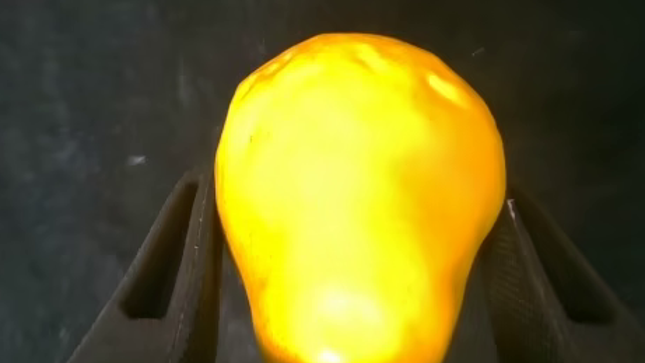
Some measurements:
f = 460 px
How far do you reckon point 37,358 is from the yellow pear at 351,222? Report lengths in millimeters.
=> 186 mm
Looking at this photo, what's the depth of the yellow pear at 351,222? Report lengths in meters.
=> 0.075 m
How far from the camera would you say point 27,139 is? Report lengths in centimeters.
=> 15.2 cm
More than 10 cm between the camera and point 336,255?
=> no
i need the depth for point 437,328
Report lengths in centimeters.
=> 7.5 cm
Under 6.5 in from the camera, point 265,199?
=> yes
